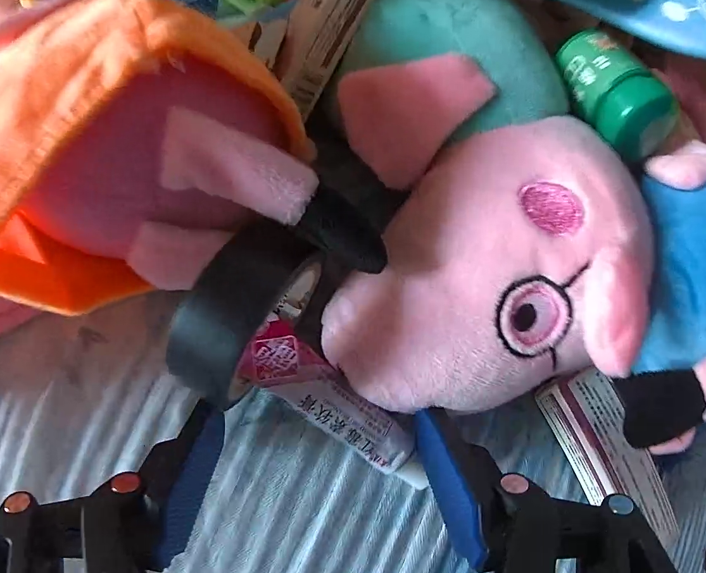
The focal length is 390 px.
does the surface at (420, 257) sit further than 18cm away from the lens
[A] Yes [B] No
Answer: [B]
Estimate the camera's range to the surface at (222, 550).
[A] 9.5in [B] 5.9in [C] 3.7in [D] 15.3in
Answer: [C]
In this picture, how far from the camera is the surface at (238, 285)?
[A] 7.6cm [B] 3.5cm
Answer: [A]
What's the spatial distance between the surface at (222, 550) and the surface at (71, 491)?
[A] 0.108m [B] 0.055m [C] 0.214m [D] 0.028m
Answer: [B]
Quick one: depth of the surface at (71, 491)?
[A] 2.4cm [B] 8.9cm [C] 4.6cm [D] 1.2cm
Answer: [B]
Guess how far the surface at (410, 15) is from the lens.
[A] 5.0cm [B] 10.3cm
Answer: [B]
